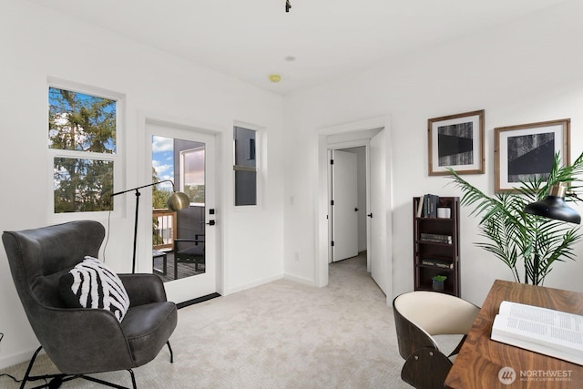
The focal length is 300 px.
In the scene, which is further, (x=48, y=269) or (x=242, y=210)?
(x=242, y=210)

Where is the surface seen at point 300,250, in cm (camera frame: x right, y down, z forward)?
(12, 78, 418)

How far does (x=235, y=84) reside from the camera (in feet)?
12.4

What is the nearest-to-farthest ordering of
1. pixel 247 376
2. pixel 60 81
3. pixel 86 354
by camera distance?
pixel 86 354
pixel 247 376
pixel 60 81

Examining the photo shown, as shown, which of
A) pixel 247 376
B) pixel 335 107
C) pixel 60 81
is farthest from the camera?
pixel 335 107

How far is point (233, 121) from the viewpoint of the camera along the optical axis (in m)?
3.77

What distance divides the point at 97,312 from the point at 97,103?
79.0 inches

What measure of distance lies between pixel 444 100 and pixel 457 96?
116 millimetres

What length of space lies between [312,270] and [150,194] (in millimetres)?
2208

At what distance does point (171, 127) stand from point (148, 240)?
1.23 m

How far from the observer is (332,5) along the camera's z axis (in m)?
2.37

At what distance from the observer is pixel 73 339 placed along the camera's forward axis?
5.23 feet

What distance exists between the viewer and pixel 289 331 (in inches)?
105

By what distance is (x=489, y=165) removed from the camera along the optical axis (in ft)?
8.87

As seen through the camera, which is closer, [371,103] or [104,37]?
[104,37]

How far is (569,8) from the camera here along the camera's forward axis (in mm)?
2340

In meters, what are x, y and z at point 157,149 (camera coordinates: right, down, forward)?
(-1.43, -0.47, 3.19)

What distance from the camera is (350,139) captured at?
430 centimetres

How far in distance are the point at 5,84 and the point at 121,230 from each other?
4.52 ft

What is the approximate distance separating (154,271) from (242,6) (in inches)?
105

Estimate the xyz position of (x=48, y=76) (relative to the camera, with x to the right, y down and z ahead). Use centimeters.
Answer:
(-194, -94, 240)

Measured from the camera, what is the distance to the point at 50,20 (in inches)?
94.2
